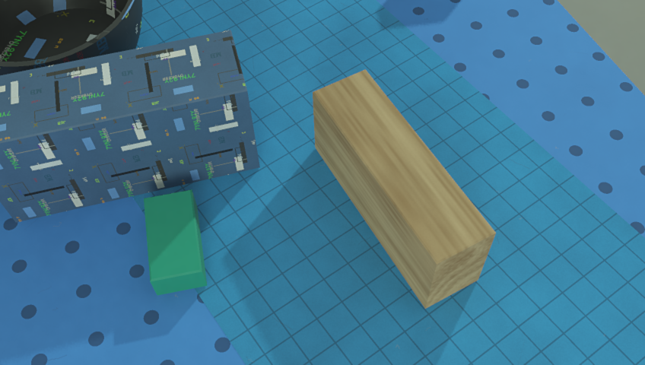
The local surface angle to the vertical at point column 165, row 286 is 0 deg.
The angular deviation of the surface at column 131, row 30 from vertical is 9 deg.
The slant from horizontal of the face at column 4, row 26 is 63 deg.
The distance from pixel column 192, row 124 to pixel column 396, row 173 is 11.9 cm.
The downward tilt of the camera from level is 56 deg.
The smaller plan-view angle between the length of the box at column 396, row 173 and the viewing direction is 27 deg.
